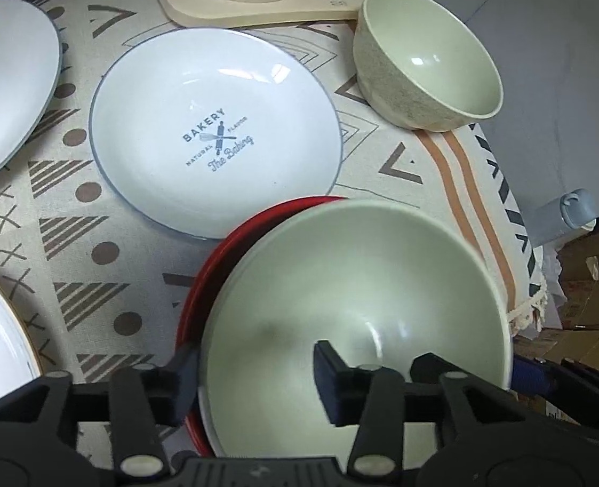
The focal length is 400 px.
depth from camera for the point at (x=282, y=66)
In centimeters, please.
28.7 centimeters or so.
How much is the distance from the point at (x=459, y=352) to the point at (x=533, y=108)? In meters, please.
Looks like 0.855 meters.
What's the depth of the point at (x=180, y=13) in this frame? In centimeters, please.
It's about 27.7 centimeters away.
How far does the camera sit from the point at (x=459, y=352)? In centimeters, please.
Around 19.3 centimeters.
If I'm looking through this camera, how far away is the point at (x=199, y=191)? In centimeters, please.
Somewhere near 25.9 centimeters.
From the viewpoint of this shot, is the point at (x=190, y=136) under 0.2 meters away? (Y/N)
N
